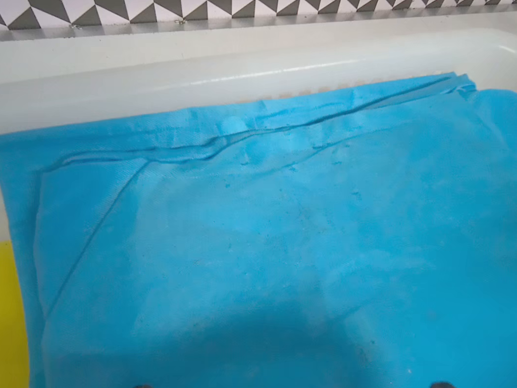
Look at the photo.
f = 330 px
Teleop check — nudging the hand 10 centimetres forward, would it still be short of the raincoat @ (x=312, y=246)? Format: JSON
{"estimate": false}

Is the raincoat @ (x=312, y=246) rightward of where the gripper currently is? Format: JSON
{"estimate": true}

